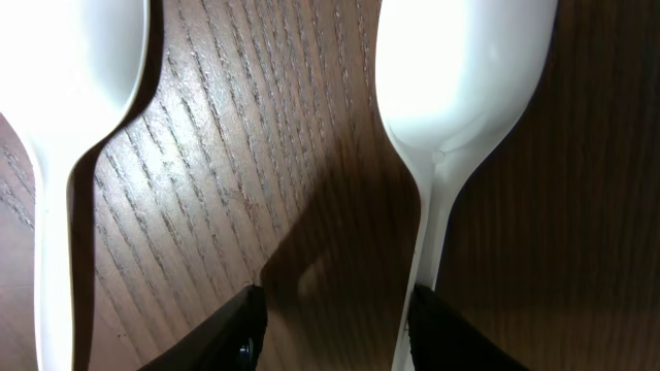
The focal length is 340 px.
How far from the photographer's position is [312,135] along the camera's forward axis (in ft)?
0.257

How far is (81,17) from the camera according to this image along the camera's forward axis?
0.065 metres

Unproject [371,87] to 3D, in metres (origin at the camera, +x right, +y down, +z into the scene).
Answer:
(0.009, -0.022, 0.073)

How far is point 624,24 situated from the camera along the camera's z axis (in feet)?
0.217

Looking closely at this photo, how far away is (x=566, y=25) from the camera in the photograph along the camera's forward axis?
0.067 metres

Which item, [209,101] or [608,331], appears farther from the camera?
[608,331]

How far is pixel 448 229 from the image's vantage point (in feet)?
0.285

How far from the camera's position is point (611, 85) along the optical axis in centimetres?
7.1

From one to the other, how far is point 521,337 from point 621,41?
8.3 centimetres

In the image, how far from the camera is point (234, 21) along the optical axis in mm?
69

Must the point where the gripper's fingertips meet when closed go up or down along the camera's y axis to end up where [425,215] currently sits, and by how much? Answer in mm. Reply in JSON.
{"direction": "up", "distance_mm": 26}

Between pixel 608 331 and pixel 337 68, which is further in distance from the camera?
pixel 608 331

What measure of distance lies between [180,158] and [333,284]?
2.10 inches

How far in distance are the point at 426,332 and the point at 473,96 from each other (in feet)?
0.178

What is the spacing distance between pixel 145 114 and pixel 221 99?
1.9 cm

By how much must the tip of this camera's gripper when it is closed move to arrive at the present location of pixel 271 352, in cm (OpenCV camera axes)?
(-1.9, 2.1, 1.5)

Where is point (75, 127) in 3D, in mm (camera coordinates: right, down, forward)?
(-59, -14, 76)

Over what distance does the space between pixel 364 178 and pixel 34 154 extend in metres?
0.078

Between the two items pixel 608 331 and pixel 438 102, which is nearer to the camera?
pixel 438 102

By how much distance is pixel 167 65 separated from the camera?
0.073 metres

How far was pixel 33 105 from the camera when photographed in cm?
7.4

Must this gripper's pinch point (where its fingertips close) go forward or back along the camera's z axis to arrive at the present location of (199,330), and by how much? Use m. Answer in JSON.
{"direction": "back", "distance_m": 0.028}

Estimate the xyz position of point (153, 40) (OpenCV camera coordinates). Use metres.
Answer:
(-0.039, -0.031, 0.071)

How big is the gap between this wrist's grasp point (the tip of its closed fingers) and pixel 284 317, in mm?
17

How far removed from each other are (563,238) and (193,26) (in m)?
0.103
